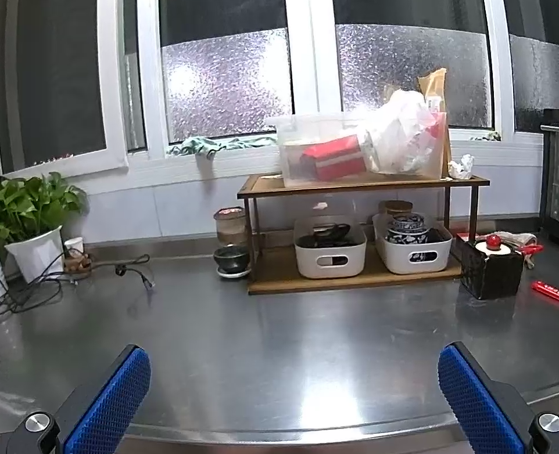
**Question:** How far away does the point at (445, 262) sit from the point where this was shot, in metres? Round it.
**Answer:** The point at (445, 262) sits about 0.66 metres away.

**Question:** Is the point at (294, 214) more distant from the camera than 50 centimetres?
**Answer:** yes

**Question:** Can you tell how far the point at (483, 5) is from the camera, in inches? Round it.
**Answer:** Estimated at 28 inches.

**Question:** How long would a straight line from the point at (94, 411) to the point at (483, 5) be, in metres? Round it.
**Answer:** Roughly 1.09 metres.

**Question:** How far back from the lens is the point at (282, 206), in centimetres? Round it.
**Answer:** 86 centimetres from the camera.

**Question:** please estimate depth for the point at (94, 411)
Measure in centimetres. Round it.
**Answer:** About 7 centimetres.

